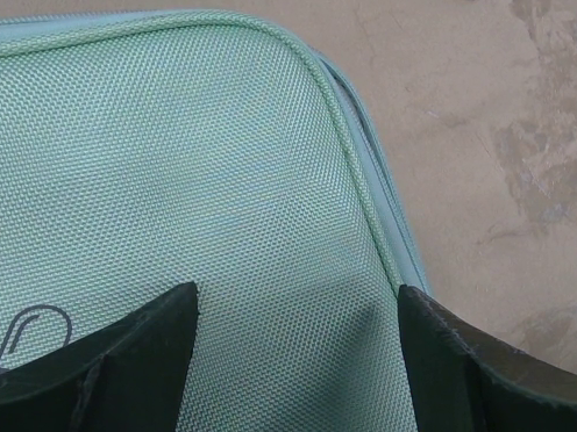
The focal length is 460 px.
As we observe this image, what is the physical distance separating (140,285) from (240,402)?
0.044 m

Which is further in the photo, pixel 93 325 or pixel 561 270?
pixel 561 270

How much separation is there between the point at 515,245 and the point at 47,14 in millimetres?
303

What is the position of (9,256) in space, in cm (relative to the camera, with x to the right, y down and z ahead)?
(-7.5, 1.1, 12.7)

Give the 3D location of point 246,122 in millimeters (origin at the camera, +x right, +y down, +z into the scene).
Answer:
(-14, -31, 152)

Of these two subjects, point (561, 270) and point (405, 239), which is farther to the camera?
point (561, 270)

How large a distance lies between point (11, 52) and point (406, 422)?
16.6cm

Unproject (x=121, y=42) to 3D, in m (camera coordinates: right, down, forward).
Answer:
(-0.053, -0.055, 0.147)

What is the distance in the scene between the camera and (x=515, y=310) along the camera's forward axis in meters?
0.276

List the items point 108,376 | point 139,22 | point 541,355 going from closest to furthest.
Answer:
point 108,376, point 139,22, point 541,355

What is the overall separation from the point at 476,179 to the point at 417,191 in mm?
46

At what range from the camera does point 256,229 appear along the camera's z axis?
5.58 inches

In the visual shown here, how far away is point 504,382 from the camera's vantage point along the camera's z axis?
69 mm

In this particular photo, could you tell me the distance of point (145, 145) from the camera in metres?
0.141

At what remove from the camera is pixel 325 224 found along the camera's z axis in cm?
15.0

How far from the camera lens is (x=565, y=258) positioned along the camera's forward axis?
295mm

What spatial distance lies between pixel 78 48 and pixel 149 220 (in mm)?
59

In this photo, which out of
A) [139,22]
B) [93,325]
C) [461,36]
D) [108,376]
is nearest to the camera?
[108,376]

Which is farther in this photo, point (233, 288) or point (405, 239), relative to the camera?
point (405, 239)

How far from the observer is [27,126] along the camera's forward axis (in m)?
0.134

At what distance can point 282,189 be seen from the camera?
14.9 centimetres

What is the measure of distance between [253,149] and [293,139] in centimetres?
1.5

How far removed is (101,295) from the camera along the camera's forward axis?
129mm
